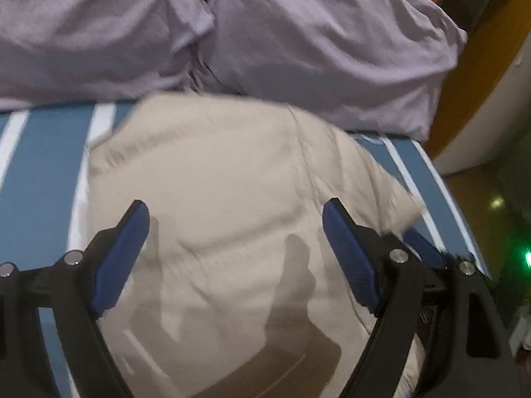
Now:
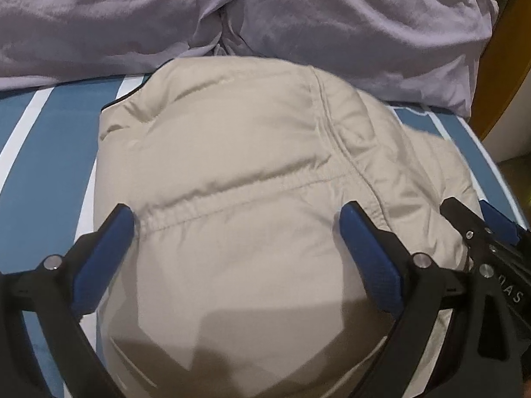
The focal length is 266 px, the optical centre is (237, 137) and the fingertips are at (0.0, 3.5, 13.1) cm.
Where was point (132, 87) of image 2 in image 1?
[110, 118]
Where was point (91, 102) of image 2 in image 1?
[68, 129]
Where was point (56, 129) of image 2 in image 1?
[37, 159]
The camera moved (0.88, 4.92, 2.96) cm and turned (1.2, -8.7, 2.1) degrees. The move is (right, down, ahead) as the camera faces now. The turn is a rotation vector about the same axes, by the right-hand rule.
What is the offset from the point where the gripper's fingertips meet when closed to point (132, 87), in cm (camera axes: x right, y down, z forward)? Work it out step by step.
In image 1: (110, 118)
Lens distortion: large, but it mostly cancels out here
With the camera's turn undone = (110, 118) rotated by (-1.2, 8.7, -2.1) degrees = (156, 128)
Shift in y = 128 - 87 = 41 px
Pixels from centre = 128 - 137 = -9 px
Depth = (focal length × move down - pixels from centre × move ahead) / shift = (266 × 4.92 - (-9) × 2.96) / 41 = (1308.72 - (-26.64)) / 41 = 1335.36 / 41 = 32.6 cm
Right of the camera ≈ -13.8 cm
Down from the camera ≈ -6.6 cm
From the fingertips = (right, down, depth) - fingertips = (-13.8, -6.6, 32.6) - (0.0, 3.5, 13.1) = (-13.8, -10.1, 19.5) cm
Between the fingers? no
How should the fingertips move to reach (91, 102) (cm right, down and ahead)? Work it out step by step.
In image 1: (68, 129)
Lens distortion: too large to triangulate
Estimated depth ≈ 29.5 cm
Right of the camera ≈ -18.4 cm
Down from the camera ≈ -4.4 cm
From the fingertips = (right, down, depth) - fingertips = (-18.4, -4.4, 29.5) - (0.0, 3.5, 13.1) = (-18.4, -7.9, 16.4) cm
Between the fingers? no
